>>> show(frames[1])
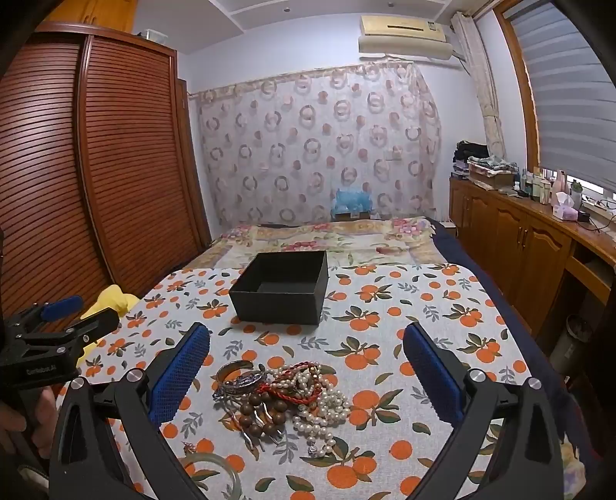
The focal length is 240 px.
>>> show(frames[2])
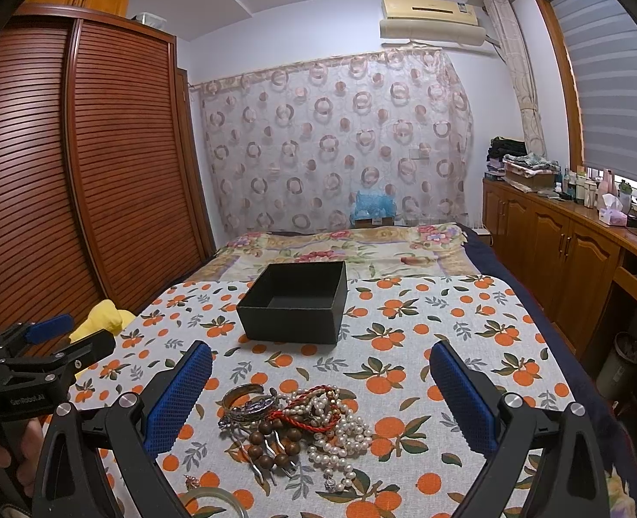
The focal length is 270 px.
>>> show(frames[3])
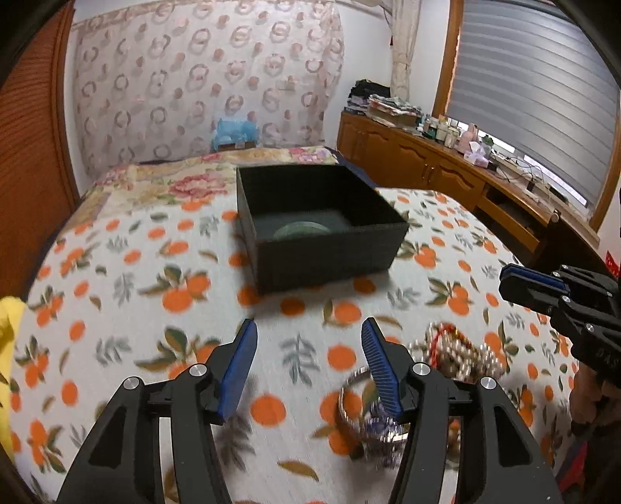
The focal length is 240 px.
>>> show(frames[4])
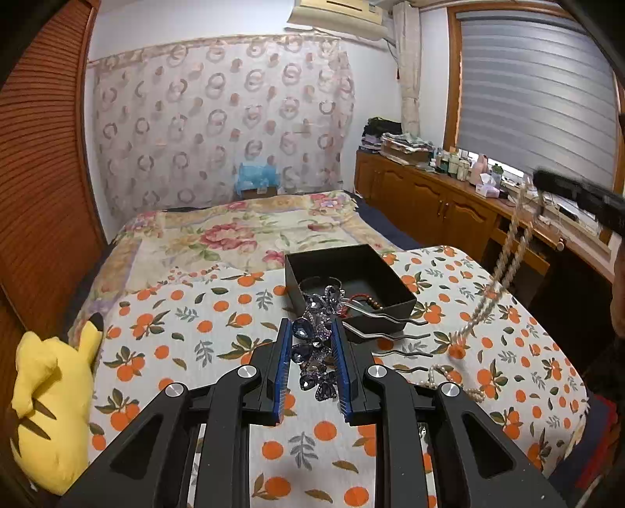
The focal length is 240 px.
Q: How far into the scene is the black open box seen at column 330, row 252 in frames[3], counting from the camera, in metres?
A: 0.17 metres
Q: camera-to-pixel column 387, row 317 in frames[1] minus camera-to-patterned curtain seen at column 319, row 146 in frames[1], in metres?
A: -1.66 metres
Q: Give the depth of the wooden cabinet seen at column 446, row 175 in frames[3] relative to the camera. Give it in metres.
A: 1.17 metres
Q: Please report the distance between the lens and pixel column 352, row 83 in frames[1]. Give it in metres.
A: 1.66 metres
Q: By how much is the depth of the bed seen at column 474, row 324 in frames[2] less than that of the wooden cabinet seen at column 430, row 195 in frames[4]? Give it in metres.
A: 1.15 metres
